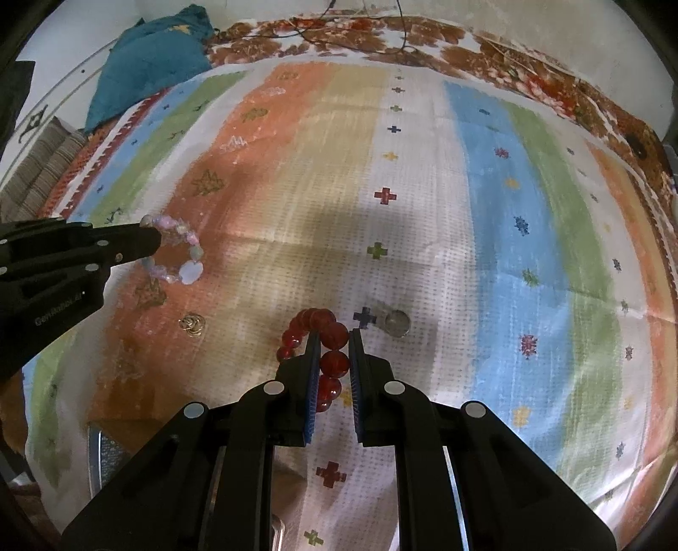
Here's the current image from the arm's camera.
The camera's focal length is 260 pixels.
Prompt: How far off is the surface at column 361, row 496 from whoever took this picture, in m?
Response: 0.128m.

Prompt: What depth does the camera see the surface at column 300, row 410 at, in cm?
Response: 7.2cm.

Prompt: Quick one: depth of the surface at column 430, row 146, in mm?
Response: 260mm.

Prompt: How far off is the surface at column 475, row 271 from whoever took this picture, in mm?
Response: 193mm.

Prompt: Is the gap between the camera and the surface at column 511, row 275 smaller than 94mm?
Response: No.

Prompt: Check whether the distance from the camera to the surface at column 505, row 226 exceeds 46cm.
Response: No.

